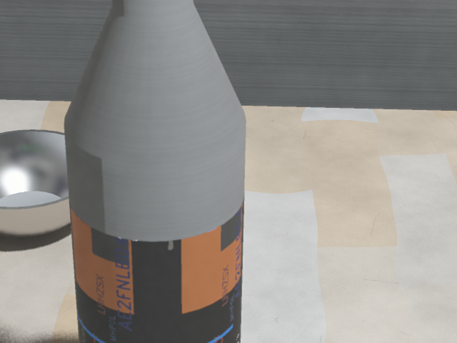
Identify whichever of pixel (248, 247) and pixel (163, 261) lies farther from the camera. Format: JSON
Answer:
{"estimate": "pixel (248, 247)"}
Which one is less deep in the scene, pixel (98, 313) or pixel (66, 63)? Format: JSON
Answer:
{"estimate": "pixel (98, 313)"}
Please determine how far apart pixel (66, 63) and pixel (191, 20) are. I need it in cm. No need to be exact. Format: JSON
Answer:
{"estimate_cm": 63}
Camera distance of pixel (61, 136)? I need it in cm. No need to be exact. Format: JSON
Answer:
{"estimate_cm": 75}
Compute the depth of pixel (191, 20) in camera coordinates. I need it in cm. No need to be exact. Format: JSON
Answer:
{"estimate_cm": 43}
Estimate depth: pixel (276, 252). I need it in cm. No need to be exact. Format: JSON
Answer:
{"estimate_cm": 70}
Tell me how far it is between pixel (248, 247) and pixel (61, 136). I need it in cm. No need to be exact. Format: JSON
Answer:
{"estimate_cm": 15}
